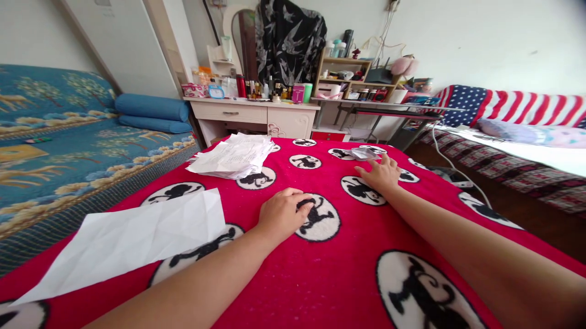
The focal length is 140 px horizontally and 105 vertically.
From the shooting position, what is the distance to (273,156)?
20.28 inches

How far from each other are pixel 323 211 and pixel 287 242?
0.102 m

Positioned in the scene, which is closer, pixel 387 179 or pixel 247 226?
pixel 247 226

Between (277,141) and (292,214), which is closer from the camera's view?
(292,214)

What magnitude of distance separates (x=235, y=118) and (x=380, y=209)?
118.9 centimetres

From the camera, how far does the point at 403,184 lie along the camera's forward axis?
395 millimetres

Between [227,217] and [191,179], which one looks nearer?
[227,217]

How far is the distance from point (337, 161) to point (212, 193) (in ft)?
1.330

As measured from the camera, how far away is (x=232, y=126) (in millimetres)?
1596

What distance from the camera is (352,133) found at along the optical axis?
151.4 centimetres

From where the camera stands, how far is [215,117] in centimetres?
111.5

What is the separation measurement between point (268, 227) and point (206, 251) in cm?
10.5

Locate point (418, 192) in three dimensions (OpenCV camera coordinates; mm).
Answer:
(338, 103, 369)

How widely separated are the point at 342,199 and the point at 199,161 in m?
0.374

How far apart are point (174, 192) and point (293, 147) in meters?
0.435

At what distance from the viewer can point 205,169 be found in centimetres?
32.7

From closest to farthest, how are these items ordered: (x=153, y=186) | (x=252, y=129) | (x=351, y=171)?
(x=153, y=186) < (x=351, y=171) < (x=252, y=129)

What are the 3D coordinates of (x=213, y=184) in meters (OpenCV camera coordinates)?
(-0.196, 0.072, 0.357)

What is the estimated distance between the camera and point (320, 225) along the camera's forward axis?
0.262m

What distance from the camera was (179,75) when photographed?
1.004 meters

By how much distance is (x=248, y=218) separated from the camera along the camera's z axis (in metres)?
0.267

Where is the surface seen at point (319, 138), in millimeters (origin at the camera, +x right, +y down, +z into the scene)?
(244, -279, 1174)

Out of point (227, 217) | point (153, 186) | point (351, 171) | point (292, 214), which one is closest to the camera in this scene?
point (292, 214)
